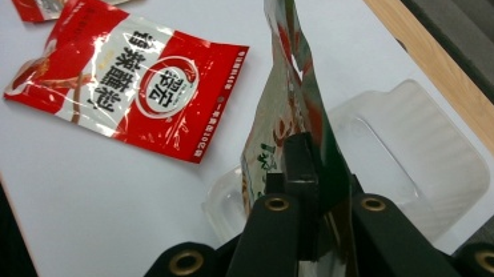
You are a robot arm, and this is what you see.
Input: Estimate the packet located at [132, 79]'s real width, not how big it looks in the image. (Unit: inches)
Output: 8.1
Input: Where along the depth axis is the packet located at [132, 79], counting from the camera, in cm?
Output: 32.5
